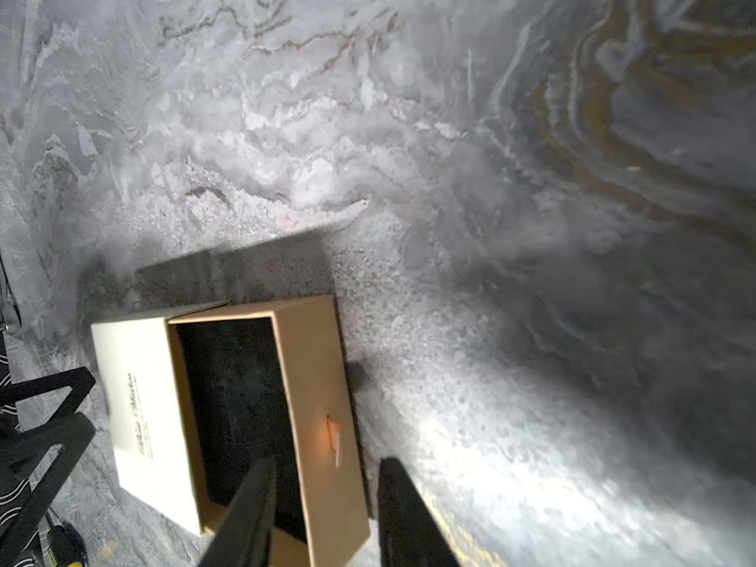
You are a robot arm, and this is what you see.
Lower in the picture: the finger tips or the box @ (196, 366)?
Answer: The finger tips
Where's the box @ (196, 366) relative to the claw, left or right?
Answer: Left
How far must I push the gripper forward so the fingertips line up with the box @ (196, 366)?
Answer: 7.3cm
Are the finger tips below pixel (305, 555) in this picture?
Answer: No
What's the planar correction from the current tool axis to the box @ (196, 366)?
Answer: 6.2cm to the left; 2.9cm down
